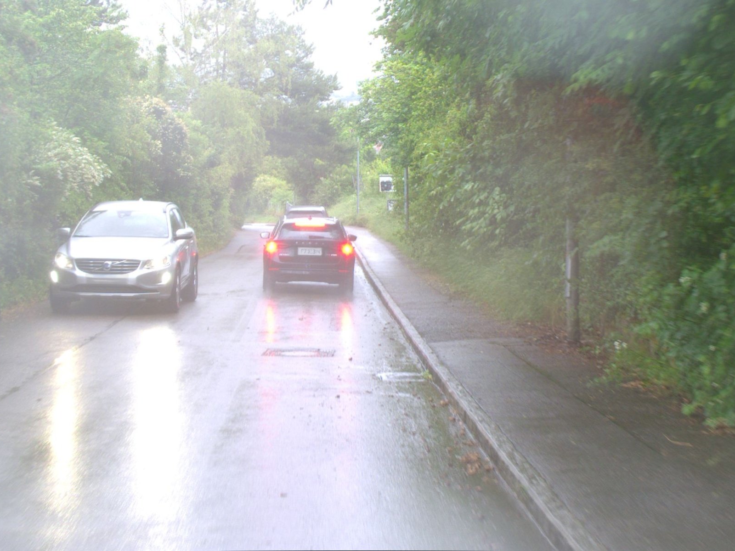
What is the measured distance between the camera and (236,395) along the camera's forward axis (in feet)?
46.0

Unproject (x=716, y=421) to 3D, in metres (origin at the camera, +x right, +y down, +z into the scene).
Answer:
(2.39, 1.00, 10.83)

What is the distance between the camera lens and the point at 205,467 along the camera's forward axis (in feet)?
32.2

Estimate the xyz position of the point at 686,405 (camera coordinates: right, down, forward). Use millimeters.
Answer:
(2435, 987, 12078)

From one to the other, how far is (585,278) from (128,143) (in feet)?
53.0

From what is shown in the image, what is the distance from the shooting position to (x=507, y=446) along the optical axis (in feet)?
32.9

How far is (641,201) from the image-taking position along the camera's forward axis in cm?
1282

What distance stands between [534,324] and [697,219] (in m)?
9.41

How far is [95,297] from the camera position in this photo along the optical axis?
22868 mm

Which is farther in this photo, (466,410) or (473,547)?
(466,410)

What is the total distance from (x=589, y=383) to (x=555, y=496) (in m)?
5.95

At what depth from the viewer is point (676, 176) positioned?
39.2 ft

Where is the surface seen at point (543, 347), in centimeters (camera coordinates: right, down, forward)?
(192, 79, 1728)

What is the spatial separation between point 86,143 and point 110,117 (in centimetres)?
546

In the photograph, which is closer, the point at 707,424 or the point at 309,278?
the point at 707,424

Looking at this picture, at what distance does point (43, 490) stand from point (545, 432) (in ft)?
11.7

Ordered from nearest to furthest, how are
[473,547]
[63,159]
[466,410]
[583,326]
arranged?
1. [473,547]
2. [466,410]
3. [583,326]
4. [63,159]

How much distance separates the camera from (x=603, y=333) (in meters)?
17.4

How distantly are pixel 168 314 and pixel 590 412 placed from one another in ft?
42.7

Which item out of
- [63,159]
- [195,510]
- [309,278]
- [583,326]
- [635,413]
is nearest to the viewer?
[195,510]

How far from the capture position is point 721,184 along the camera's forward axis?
11127 millimetres

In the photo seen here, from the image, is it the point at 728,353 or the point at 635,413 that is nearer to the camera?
the point at 728,353

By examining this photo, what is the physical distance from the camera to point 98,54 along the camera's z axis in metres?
31.1
